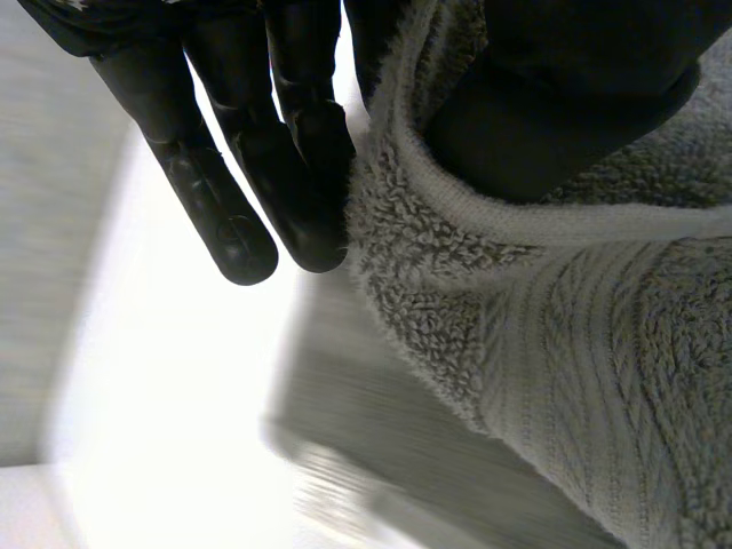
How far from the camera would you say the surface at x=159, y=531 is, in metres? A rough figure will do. 0.36 metres.
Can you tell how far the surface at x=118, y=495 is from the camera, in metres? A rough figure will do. 0.42 metres.
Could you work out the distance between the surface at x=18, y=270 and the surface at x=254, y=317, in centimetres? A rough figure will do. 37 centimetres.
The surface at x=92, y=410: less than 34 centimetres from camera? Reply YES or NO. NO.
